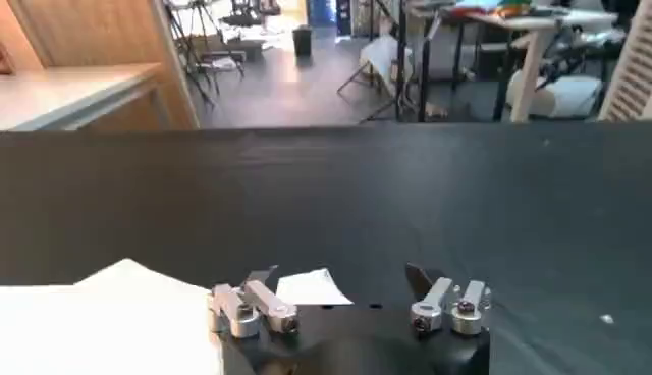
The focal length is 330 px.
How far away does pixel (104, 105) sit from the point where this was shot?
I'd estimate 33.8 inches.
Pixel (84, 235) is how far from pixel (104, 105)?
About 26.5 inches.
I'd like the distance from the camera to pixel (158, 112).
Pixel (158, 112) sits about 44.1 inches away.
